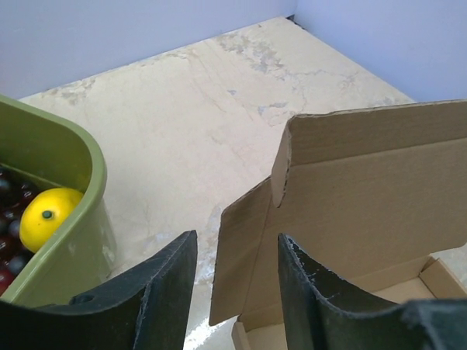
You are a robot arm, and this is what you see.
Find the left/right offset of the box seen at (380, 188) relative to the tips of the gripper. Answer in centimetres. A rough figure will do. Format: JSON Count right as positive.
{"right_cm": 8}
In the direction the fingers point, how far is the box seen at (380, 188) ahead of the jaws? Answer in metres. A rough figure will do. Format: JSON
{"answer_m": 0.04}
